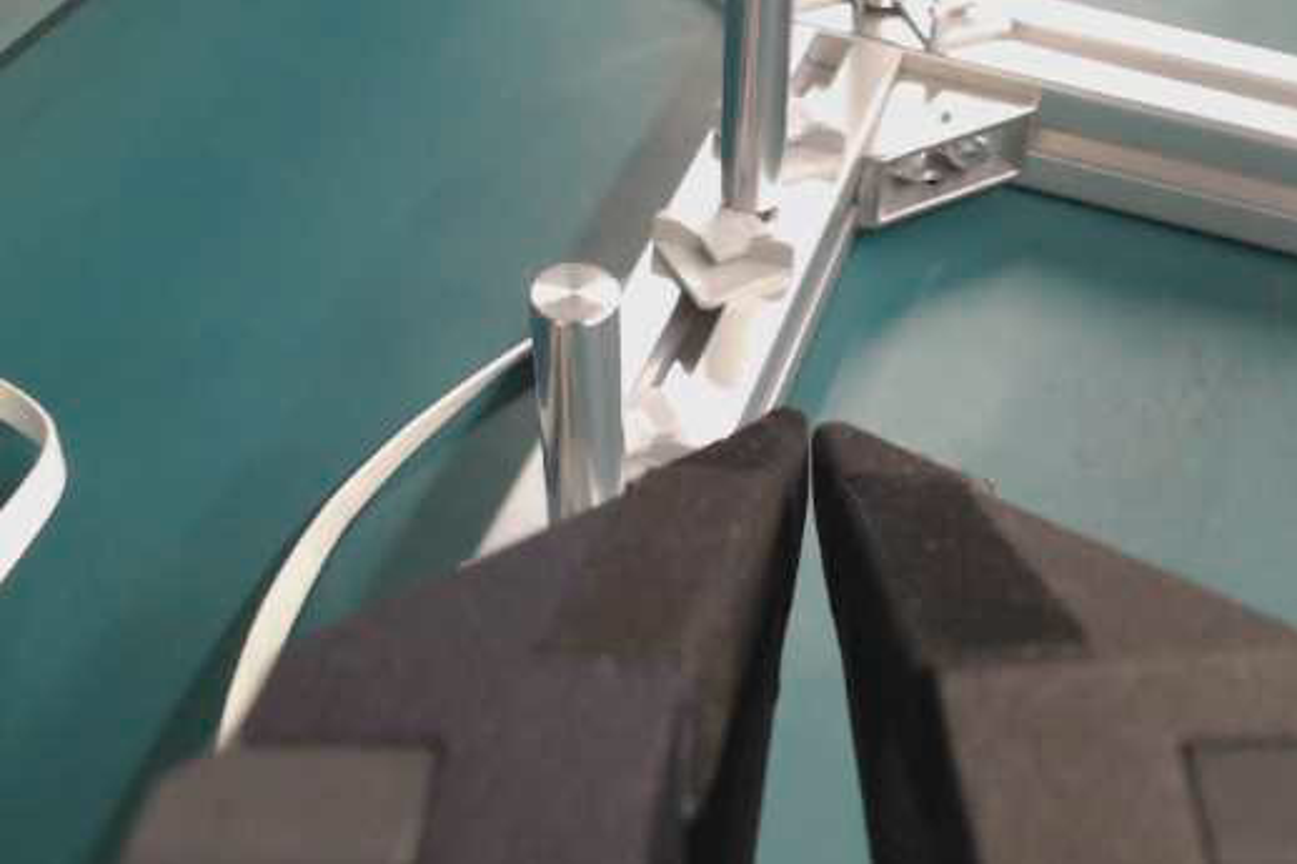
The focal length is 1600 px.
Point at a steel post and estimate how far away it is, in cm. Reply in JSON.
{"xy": [579, 386], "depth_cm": 21.3}
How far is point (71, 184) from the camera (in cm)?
32.9
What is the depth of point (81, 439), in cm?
28.6
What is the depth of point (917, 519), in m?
0.125
